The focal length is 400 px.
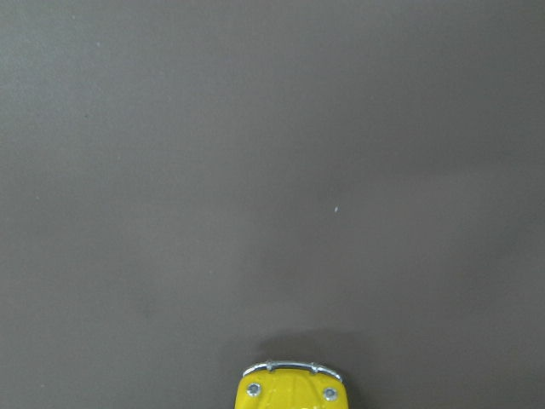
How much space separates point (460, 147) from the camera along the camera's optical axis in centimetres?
16.7

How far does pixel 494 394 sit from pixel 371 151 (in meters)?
0.120

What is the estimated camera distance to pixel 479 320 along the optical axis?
0.171 metres

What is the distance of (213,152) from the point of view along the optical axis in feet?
0.560

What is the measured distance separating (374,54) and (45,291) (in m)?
0.178

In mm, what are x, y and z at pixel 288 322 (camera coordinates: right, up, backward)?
(7, -51, -173)

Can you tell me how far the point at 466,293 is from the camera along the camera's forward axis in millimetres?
171

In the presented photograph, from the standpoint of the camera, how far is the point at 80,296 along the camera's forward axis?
0.176 m

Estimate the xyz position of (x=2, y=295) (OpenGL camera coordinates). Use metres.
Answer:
(-0.122, -0.040, -0.178)

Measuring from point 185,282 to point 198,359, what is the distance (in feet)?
0.115

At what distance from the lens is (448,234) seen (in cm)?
16.9

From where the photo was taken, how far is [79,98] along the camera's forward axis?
17.2 centimetres

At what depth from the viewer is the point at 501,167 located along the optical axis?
16.7cm

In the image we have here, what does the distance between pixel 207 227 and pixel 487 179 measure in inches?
4.79

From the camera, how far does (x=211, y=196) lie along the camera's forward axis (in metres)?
0.172

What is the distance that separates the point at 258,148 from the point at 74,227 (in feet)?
0.290

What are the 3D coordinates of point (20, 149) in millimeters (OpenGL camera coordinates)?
(-111, 25, -174)

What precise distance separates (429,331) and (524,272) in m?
0.048
